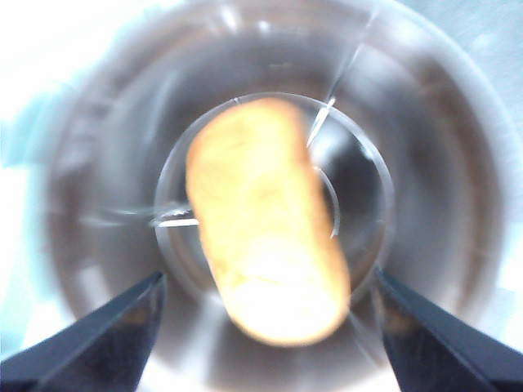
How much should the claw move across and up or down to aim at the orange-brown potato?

0.1 inches to the left, 0.8 inches up.

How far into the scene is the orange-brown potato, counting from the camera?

Approximately 4.9 inches.

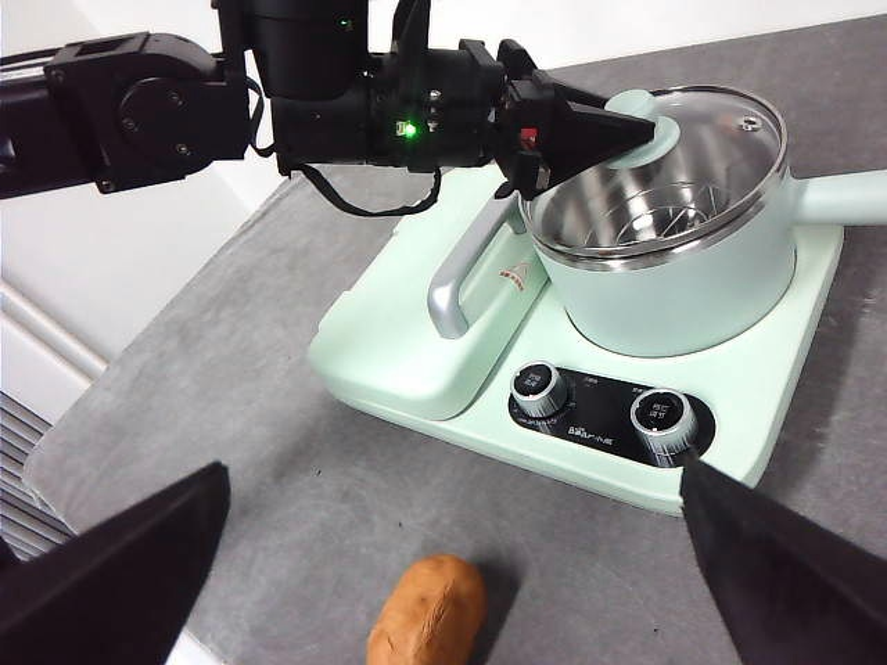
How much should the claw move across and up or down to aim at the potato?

0.6 inches to the left, 8.3 inches down.

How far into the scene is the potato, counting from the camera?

Approximately 14.3 inches.

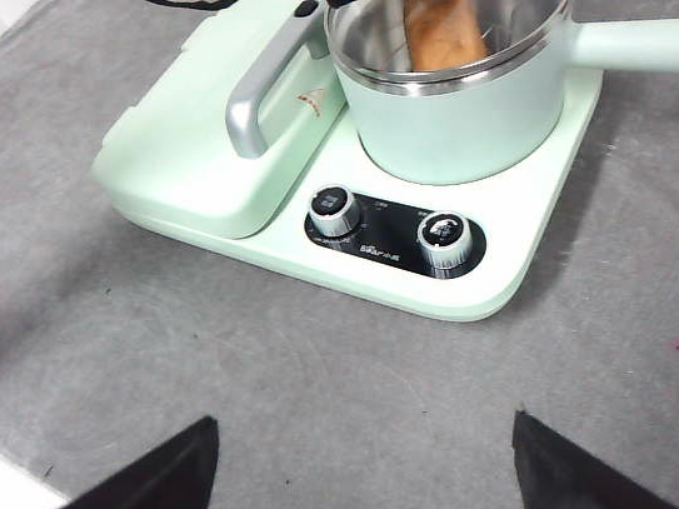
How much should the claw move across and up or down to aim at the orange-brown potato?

2.1 inches to the right, 3.9 inches up.

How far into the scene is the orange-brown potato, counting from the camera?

Approximately 14.1 inches.

